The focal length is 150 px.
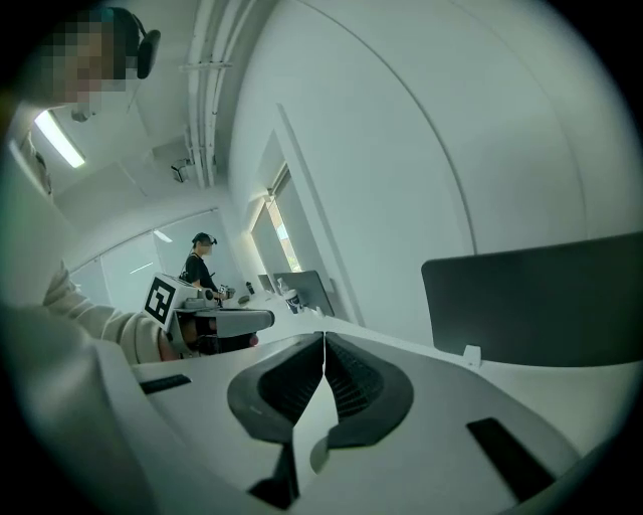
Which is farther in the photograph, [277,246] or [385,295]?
[277,246]

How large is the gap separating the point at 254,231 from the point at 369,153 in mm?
2226

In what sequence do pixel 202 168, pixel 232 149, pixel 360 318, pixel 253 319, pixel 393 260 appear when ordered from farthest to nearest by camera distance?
pixel 202 168
pixel 232 149
pixel 360 318
pixel 393 260
pixel 253 319

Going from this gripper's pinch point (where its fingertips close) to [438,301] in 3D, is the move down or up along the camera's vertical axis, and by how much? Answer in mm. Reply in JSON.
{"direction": "down", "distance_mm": 34}

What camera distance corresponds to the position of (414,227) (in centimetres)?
36.5

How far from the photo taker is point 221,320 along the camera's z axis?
0.166 metres

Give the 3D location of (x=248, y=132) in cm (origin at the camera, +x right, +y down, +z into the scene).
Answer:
(-60.5, -101.4, 95.1)

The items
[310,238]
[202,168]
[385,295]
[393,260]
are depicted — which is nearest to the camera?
[393,260]

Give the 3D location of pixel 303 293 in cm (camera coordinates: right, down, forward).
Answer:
(-10.9, 19.5, 82.3)

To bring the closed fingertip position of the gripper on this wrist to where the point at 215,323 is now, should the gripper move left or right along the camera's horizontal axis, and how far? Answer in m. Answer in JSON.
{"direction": "left", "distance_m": 0.133}

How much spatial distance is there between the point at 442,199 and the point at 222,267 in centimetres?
278.4

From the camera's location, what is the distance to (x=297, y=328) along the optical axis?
723mm

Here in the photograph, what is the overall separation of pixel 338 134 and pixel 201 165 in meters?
2.394

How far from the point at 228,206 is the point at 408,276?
2.940 m

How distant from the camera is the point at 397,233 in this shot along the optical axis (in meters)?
0.410

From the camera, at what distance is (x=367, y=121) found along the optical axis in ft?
1.110

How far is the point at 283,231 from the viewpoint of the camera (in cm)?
146.2

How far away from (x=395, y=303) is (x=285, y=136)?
0.857 metres

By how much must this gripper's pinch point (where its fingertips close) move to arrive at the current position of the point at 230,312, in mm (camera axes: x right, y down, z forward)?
(-117, 20, 72)

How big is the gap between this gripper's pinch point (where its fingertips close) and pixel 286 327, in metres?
0.766

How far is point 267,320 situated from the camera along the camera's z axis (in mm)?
194

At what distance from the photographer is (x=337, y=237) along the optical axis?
0.620m

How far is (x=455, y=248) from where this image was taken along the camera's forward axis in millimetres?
296

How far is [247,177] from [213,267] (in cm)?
169.0

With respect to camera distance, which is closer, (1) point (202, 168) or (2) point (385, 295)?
(2) point (385, 295)

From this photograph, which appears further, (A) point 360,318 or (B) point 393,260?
(A) point 360,318

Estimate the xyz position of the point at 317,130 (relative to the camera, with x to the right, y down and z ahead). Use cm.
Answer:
(-2.2, -48.5, 48.0)
